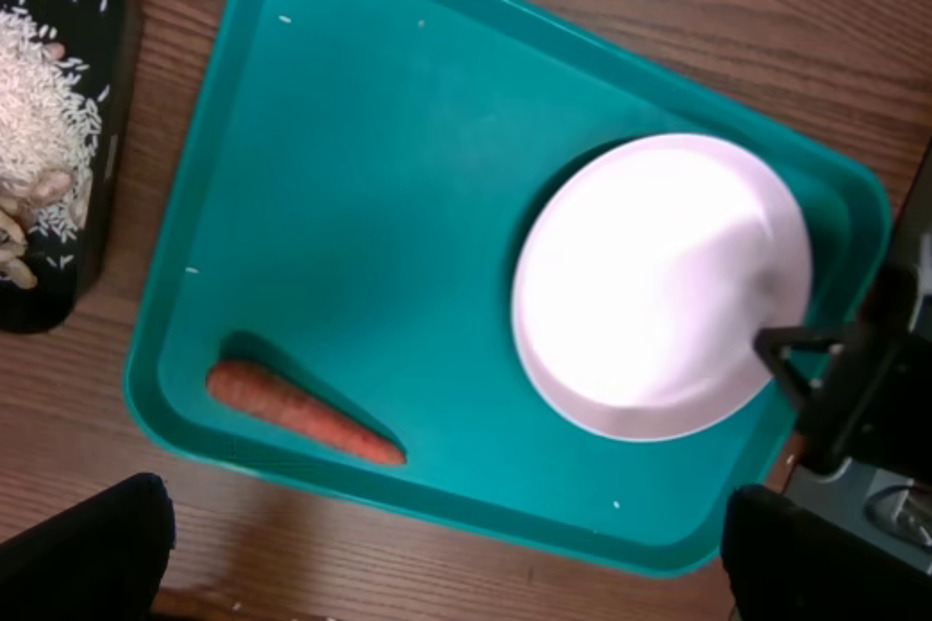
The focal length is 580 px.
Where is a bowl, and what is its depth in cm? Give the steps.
Position in the image: (665, 266)
Edge pixels: (582, 427), (736, 145)
Apparent span = sqrt((736 - 582)^2 + (427 - 145)^2) = 321 px
Actual span ≈ 19.2 cm
Depth = focal length * actual span / apparent span = 580 * 19.2 / 321 = 34.7 cm
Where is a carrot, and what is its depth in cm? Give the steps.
Position in the image: (247, 388)
Edge pixels: (211, 371), (404, 457)
Apparent span = sqrt((404 - 211)^2 + (457 - 371)^2) = 211 px
Actual span ≈ 12.6 cm
Depth = focal length * actual span / apparent span = 580 * 12.6 / 211 = 34.6 cm
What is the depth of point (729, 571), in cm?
9.4
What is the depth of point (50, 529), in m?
0.071
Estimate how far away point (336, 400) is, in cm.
35.4
